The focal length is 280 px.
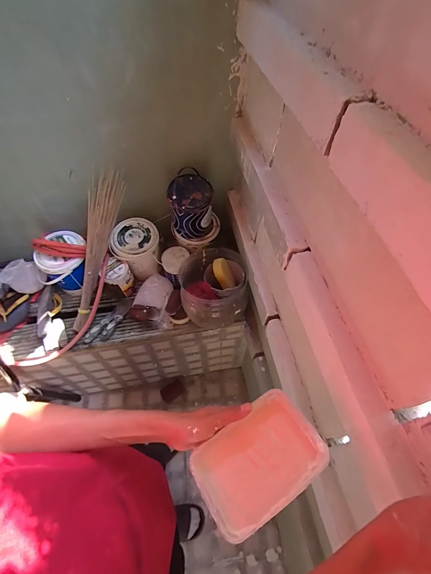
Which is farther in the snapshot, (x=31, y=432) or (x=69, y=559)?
(x=31, y=432)

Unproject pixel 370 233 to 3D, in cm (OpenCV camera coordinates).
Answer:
(22.5, -7.8, 40.9)

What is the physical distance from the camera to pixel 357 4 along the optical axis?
355 mm

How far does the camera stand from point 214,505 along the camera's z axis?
0.362 m

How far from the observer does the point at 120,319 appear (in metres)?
1.073

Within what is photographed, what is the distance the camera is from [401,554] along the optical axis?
245mm

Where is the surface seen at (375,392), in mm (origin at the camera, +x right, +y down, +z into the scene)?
(238, 157, 419)

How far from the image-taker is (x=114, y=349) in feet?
3.482

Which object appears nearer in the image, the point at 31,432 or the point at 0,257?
the point at 31,432

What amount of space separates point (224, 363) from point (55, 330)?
2.584ft

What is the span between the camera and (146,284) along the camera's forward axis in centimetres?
105.4

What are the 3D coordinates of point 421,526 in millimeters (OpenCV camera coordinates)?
(182, 212, 248)

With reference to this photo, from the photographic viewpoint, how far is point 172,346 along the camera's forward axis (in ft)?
3.752

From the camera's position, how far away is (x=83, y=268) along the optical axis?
998 mm

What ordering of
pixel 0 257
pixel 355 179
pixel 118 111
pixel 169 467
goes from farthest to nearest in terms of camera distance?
pixel 169 467, pixel 0 257, pixel 118 111, pixel 355 179

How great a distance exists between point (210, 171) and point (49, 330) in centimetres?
81.7

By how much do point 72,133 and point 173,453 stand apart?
1.347 m

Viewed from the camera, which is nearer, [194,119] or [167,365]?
[194,119]

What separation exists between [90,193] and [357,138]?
80.4 cm

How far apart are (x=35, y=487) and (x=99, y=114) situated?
955mm

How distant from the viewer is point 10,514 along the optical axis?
0.217 metres

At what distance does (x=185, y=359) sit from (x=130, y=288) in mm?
412

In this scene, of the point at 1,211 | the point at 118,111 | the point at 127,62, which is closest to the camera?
the point at 127,62
